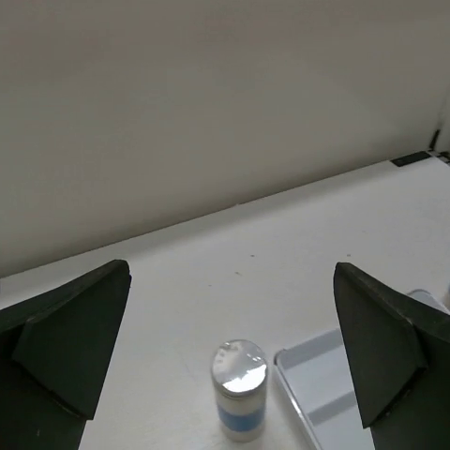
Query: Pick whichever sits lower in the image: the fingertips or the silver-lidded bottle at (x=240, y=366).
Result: the silver-lidded bottle at (x=240, y=366)
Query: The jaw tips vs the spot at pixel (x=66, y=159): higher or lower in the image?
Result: lower
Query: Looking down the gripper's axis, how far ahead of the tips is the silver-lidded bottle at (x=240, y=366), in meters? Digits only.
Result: 0.045
